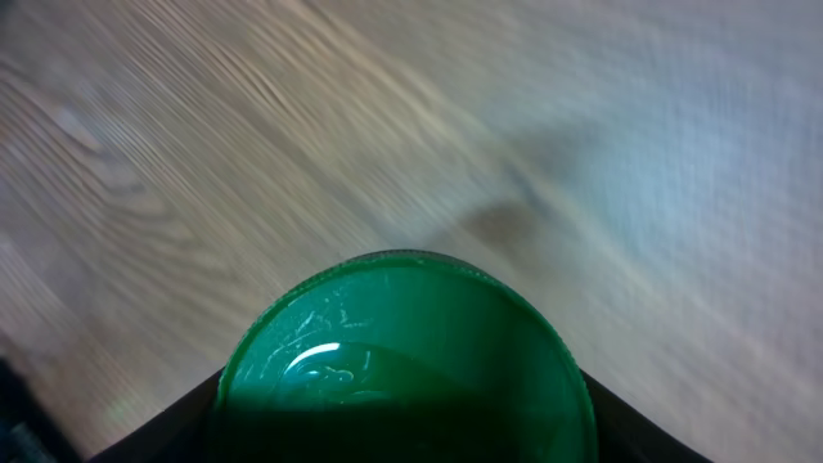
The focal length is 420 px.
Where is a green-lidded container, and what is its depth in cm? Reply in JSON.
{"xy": [401, 364], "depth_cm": 6.7}
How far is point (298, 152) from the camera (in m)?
0.251
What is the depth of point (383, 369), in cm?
6.7
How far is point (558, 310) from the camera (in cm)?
21.3
